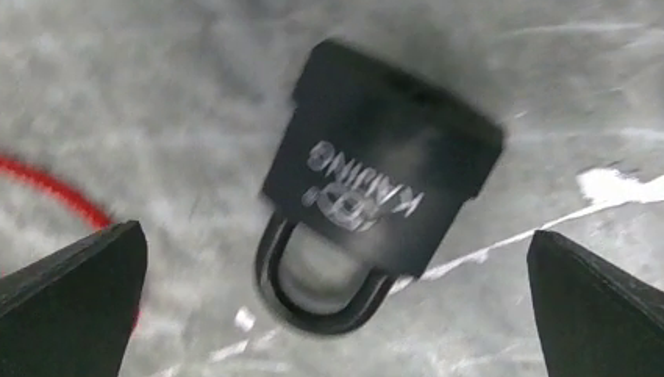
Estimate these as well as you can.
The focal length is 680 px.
dist the point at <5, 302> to the black padlock at <377, 174>: 0.099m.
the point at <528, 41> depth: 0.183m.
camera range to the point at <522, 155>: 0.193m.
the black padlock at <377, 174> distance from lens: 0.176m.
the point at <222, 208> depth value: 0.226m.
the point at <138, 266> range from camera: 0.153m.
the point at <57, 236> camera depth: 0.247m.
the point at <138, 266> → the point at <57, 236> length: 0.109m.
